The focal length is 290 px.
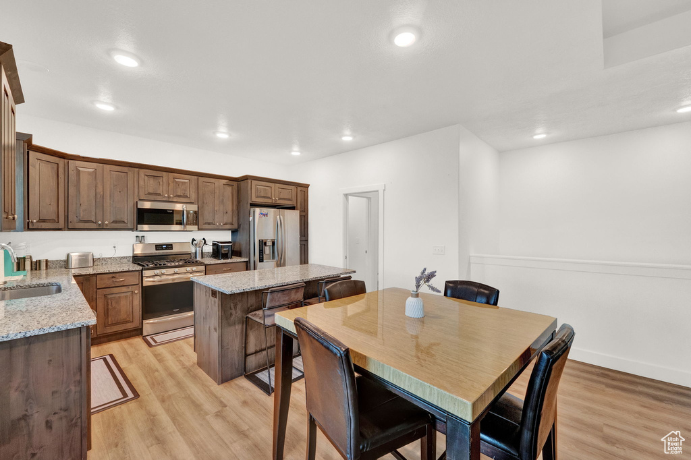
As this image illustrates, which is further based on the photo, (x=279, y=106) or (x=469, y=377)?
(x=279, y=106)

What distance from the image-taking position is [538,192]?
4.21 metres

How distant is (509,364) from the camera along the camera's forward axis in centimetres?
103

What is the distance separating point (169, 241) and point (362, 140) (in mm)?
3219

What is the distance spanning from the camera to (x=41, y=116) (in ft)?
10.8

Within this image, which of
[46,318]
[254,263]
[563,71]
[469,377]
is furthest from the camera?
[254,263]

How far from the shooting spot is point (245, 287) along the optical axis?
2.28 meters

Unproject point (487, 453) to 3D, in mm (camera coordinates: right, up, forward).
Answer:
(564, -888, 1136)

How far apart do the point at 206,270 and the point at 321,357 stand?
11.5 ft

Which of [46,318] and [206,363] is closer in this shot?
[46,318]

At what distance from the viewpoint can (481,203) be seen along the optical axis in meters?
3.97

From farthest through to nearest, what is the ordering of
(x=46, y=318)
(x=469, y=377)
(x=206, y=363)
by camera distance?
(x=206, y=363)
(x=46, y=318)
(x=469, y=377)

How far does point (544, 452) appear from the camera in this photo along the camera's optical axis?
4.52 ft

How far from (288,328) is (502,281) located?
3093 mm

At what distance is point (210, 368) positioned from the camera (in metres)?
2.63

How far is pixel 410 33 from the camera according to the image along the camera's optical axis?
6.04 ft

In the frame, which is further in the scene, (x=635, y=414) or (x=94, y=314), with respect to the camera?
(x=635, y=414)

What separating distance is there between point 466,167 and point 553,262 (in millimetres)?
1475

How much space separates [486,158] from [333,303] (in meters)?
3.44

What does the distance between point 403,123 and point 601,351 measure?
129 inches

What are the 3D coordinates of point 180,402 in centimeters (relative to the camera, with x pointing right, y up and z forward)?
(-131, -137, 227)

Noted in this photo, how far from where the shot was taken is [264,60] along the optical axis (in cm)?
218

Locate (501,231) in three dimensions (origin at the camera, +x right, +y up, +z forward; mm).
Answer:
(2503, -16, 4582)
